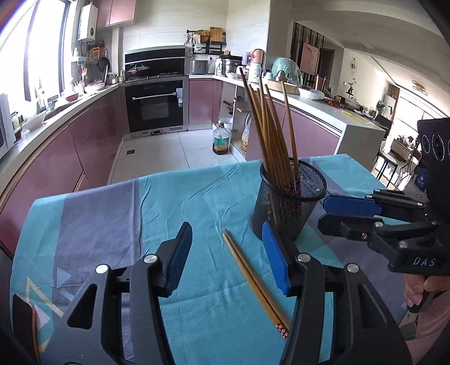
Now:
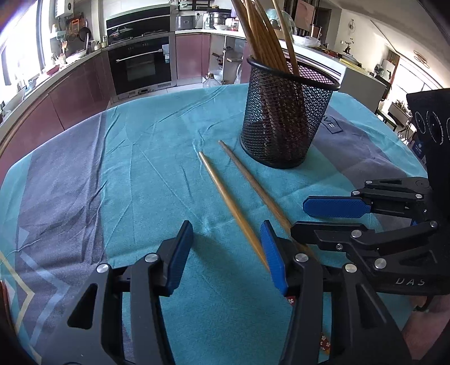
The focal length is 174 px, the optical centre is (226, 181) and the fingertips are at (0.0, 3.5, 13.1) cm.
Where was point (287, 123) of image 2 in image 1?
[286, 217]
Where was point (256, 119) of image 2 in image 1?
[263, 203]
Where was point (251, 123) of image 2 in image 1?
[259, 206]
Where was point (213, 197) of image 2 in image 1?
[231, 268]
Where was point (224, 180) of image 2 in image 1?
[239, 254]
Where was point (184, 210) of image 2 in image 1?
[211, 276]
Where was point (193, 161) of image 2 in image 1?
[216, 240]
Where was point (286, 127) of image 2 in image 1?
[285, 219]
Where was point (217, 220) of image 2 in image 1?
[234, 284]
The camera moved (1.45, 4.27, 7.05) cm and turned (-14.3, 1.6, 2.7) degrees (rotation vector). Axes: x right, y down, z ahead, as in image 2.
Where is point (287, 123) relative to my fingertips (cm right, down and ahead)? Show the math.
Match in image 1: (286, 217)
Lens distortion: too large to triangulate
Estimated depth ~ 13.5 cm
Right of the camera ~ 5.1 cm
Down from the camera ~ -4.9 cm
Offset = (right, down, depth) - fingertips = (5.1, -4.9, 13.5) - (0.0, 3.5, 13.1) = (5.1, -8.4, 0.4) cm
If I closed now, would that point be between the fingertips? no
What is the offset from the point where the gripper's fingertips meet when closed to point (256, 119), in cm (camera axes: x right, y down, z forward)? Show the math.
Match in image 1: (263, 203)
Lens distortion: too large to triangulate
Estimated depth ~ 14.9 cm
Right of the camera ~ 2.7 cm
Down from the camera ~ -5.6 cm
Offset = (right, down, depth) - fingertips = (2.7, -5.6, 14.9) - (0.0, 3.5, 13.1) = (2.7, -9.1, 1.8) cm
If I closed now, would that point be between the fingertips? no
